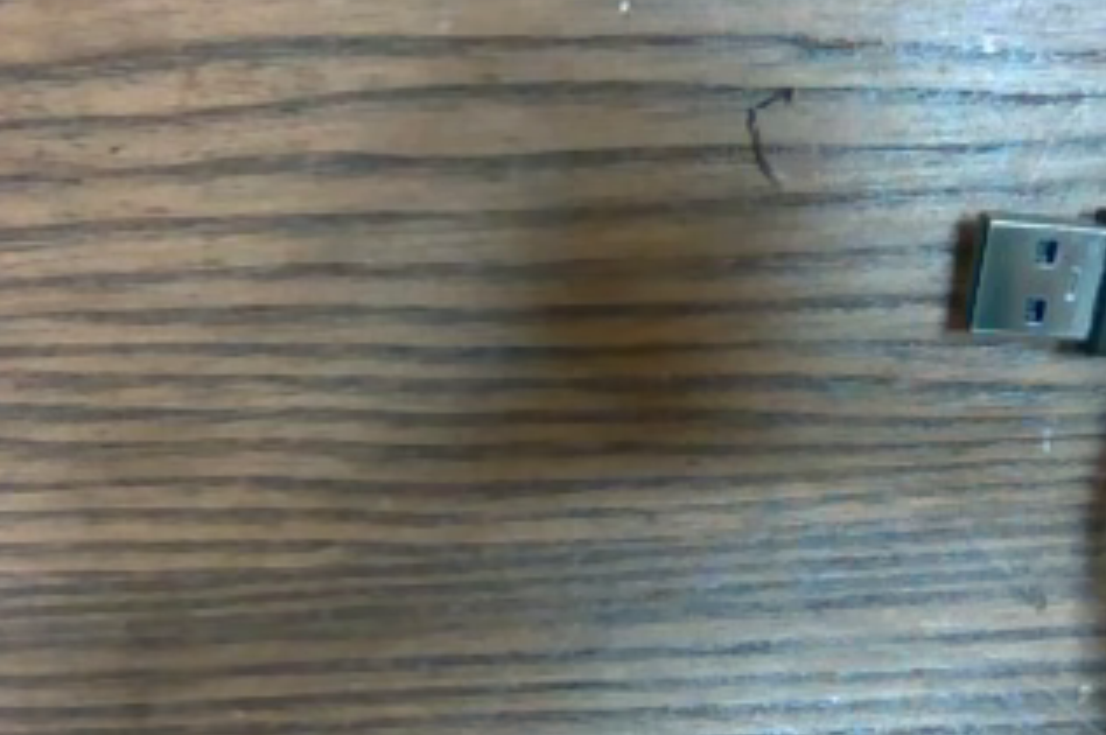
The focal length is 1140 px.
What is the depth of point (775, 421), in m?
0.127
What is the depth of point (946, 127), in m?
0.119
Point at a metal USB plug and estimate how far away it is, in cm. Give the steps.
Position in the image: (1041, 267)
Edge pixels: (977, 272), (1099, 284)
Apparent size = √((1099 − 977)² + (284 − 272)²) = 123 px
Actual size ≈ 1.3 cm
Depth = focal length × actual size ÷ apparent size = 1140 × 1.3 ÷ 123 = 12.0 cm
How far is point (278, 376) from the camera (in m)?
0.128
